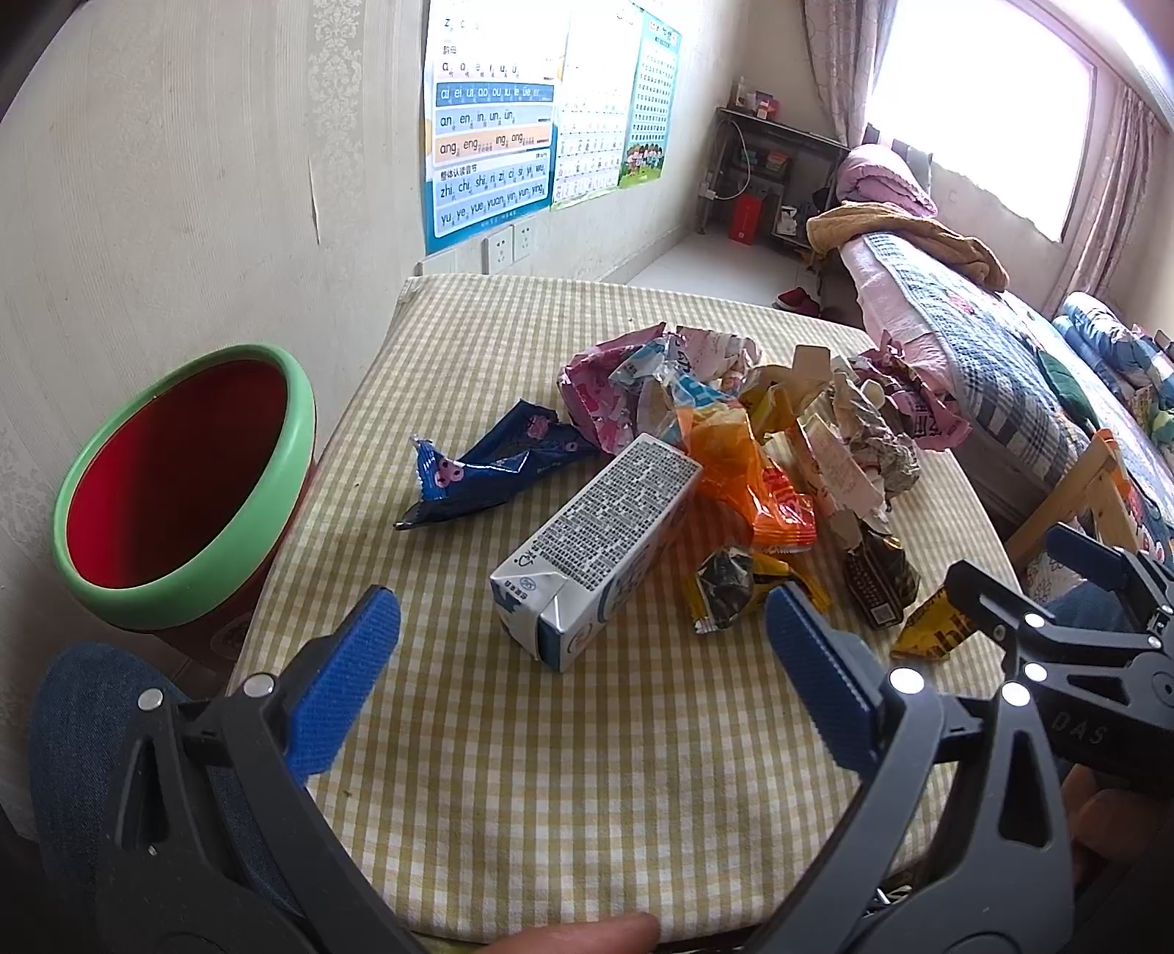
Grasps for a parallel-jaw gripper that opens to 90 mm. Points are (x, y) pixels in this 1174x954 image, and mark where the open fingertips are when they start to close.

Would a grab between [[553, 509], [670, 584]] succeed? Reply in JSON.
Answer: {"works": true}

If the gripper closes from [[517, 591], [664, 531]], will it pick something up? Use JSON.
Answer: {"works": false, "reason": "too_narrow"}

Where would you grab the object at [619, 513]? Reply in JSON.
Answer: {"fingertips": [[546, 512], [657, 605]]}

